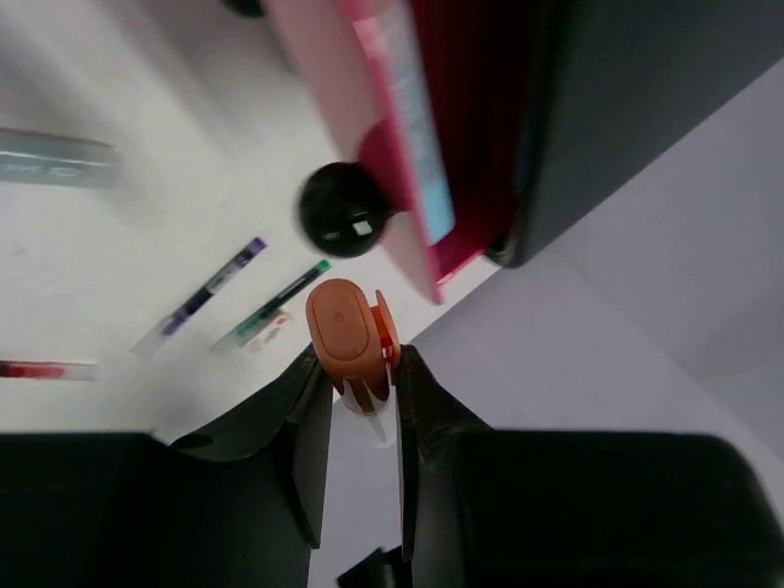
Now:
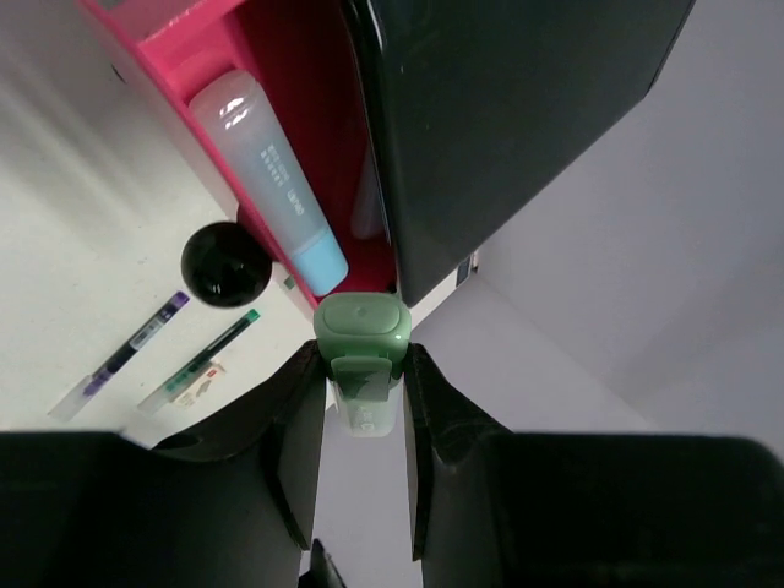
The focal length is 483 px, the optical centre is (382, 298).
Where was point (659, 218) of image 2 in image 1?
[775, 186]
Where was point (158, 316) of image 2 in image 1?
[235, 261]
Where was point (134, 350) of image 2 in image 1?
[210, 294]
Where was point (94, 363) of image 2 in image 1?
[174, 304]
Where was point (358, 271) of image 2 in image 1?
[461, 226]
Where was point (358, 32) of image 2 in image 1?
moved
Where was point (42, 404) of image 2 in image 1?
[125, 340]
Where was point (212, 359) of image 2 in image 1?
[282, 307]
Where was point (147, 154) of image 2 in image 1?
[238, 92]
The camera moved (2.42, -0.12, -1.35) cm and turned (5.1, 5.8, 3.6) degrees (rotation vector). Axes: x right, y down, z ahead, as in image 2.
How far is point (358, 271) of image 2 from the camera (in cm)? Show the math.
Match in image 1: (461, 226)
Lens distortion: small
Without the rotation = (461, 226) rotated by (-5.1, -5.8, -3.6) degrees = (408, 267)
Parallax in x = 408 - 358 = 50 px
Pixels from centre = 408 - 382 = 26 px
Depth = (focal length * move right - pixels from centre * move ahead) / parallax = (483 * 2.42 - 26 * (-1.35)) / 50 = (1168.86 - (-35.1)) / 50 = 1203.96 / 50 = 24.1 cm
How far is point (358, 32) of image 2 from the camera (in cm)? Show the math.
Match in image 1: it moved, so can't triangulate
Depth: about 10.1 cm
